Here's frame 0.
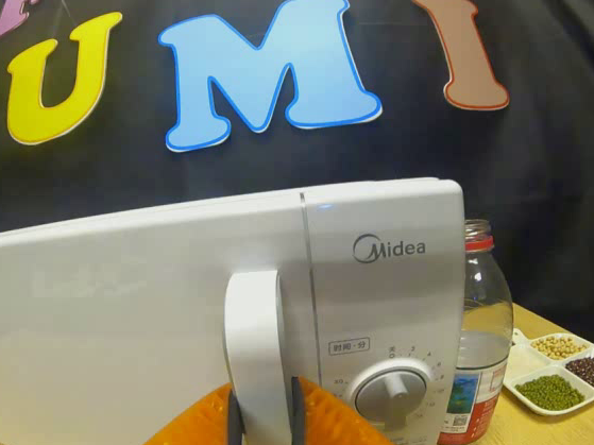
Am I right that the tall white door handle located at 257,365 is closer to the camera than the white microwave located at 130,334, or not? Yep
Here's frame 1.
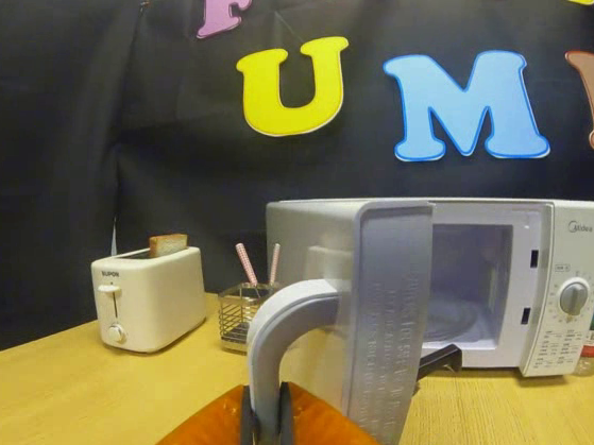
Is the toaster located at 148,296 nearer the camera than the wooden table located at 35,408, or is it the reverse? wooden table
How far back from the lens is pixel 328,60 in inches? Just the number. 31.1
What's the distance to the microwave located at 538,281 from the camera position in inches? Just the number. 12.9
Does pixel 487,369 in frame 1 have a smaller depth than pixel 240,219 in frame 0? Nope
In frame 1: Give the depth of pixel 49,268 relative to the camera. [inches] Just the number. 29.8
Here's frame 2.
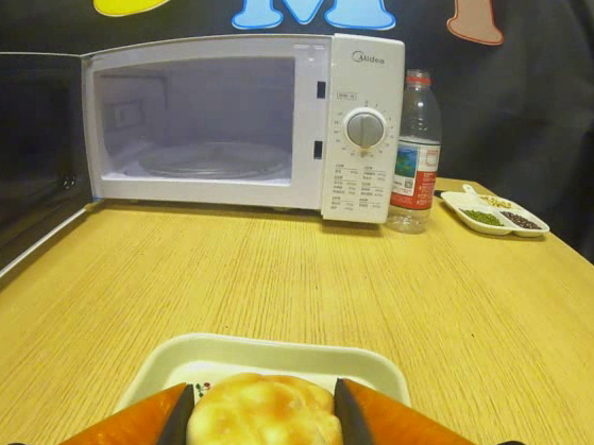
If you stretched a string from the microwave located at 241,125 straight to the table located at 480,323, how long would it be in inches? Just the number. 15.4
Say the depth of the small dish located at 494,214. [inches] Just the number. 18.4
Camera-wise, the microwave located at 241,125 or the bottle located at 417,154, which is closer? bottle
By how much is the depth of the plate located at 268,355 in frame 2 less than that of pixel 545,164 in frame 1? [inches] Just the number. 15.7
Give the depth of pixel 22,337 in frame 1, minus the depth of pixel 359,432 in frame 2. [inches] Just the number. 21.7
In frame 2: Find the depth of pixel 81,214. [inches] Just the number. 17.0
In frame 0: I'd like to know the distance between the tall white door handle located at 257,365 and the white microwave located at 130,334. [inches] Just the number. 2.7
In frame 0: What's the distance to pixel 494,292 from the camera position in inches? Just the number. 7.3
